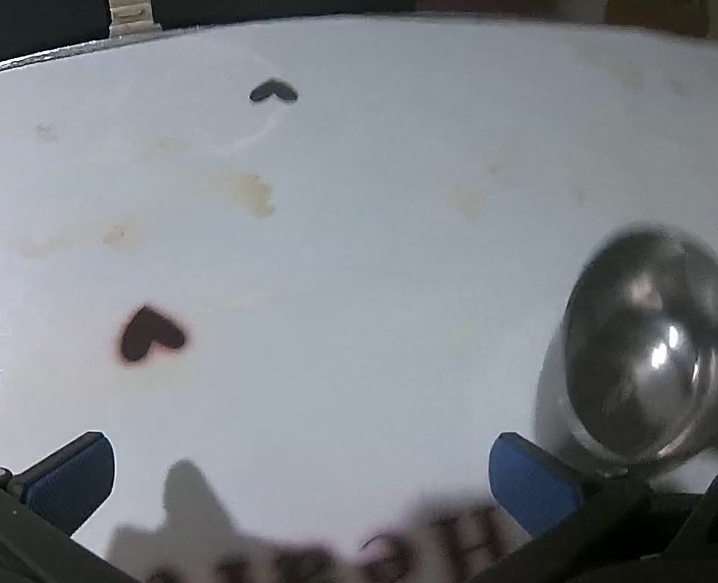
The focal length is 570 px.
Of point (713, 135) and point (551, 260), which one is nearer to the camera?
point (551, 260)

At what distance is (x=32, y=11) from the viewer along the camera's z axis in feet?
1.845

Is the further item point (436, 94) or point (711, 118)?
point (711, 118)

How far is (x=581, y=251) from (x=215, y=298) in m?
0.165

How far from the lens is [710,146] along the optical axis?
0.334 m

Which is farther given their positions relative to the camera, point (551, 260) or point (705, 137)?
point (705, 137)

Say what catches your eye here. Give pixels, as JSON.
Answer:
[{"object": "small steel bowl", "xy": [647, 352]}]

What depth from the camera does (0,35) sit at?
570 millimetres

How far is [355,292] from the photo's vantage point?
223mm

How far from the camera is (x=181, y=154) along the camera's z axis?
0.866 feet

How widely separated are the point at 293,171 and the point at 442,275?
0.087 m

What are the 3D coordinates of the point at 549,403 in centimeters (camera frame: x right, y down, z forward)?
(7.2, 4.1, 20.2)

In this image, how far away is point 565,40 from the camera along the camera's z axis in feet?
1.292

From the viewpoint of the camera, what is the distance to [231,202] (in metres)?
0.246

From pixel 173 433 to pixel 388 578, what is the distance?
0.278 feet

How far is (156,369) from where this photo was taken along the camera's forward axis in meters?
0.193

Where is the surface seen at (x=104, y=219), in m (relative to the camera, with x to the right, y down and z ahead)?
(-0.112, -0.033, 0.233)

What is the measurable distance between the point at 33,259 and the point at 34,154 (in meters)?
0.078
